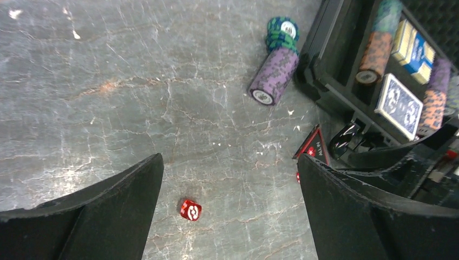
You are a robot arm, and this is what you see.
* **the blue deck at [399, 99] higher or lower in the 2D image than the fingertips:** higher
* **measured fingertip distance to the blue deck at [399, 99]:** 0.326 m
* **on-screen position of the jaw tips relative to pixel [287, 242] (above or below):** above
